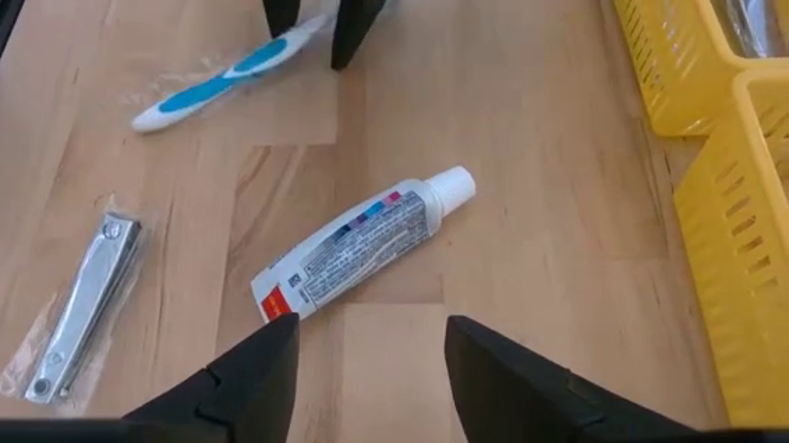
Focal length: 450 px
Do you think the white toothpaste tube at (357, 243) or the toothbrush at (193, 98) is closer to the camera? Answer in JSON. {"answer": "white toothpaste tube"}
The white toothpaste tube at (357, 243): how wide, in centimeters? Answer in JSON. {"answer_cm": 2.7}
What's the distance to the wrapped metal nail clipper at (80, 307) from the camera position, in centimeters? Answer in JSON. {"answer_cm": 18.3}
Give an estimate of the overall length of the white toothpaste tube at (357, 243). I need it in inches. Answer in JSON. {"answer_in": 3.9}
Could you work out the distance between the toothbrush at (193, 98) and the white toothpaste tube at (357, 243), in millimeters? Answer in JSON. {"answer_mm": 122}
